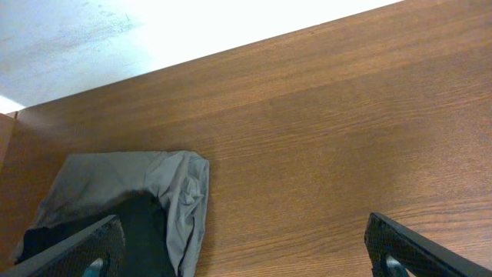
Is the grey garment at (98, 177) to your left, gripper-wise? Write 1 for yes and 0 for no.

1

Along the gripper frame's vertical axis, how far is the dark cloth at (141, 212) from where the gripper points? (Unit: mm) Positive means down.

187

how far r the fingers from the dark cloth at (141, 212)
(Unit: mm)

322

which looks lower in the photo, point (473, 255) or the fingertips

point (473, 255)

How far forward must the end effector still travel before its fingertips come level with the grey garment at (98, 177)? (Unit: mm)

289

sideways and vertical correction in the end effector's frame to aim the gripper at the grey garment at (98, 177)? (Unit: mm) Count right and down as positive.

(-260, 179)

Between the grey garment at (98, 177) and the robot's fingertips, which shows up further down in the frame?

the robot's fingertips

